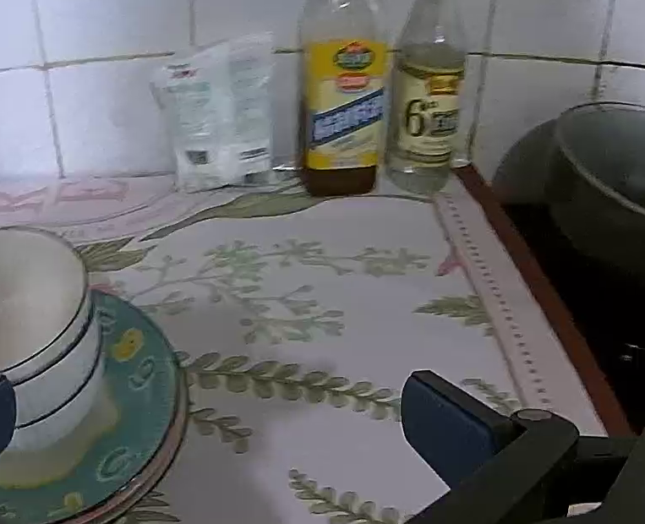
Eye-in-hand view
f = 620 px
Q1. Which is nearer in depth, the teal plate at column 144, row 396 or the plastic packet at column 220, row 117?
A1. The teal plate is nearer the lens.

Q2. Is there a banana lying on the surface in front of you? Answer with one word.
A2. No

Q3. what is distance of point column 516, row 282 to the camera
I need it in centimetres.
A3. It's roughly 55.2 cm from the lens.

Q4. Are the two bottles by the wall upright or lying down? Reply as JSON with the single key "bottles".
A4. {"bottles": "upright"}

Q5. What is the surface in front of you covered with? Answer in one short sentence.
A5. It is covered with a pale cloth or mat printed with green leafy sprigs.

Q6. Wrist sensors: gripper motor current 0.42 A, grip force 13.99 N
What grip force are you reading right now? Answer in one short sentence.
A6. My grip force reading is 13.99 N.

